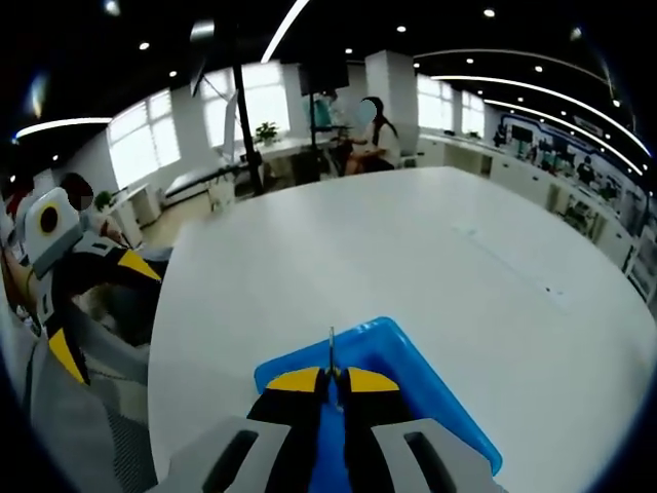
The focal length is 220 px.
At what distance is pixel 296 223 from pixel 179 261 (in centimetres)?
26.5

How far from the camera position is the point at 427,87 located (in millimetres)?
3390

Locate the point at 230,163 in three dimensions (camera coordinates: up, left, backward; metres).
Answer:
(0.310, 0.317, -0.576)

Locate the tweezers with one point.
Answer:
(332, 354)

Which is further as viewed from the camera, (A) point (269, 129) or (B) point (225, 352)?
(A) point (269, 129)

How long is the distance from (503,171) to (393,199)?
88.72 inches

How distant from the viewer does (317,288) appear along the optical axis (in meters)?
0.289

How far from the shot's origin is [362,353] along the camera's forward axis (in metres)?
0.189

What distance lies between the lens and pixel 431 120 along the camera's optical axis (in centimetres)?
389.5

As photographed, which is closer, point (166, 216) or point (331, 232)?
point (331, 232)

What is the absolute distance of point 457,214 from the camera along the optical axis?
45.2 cm

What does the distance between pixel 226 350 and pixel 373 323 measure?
0.549 feet

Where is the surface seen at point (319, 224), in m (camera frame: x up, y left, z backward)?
(0.078, 0.024, -0.436)

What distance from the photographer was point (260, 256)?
359 millimetres

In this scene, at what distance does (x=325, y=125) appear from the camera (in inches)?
58.04

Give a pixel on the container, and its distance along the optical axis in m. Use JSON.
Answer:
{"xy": [421, 395], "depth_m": 0.140}

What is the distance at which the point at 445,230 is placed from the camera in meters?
0.392

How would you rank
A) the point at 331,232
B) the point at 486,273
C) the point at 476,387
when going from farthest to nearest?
the point at 331,232, the point at 486,273, the point at 476,387

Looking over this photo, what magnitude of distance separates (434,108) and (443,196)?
16.925 ft
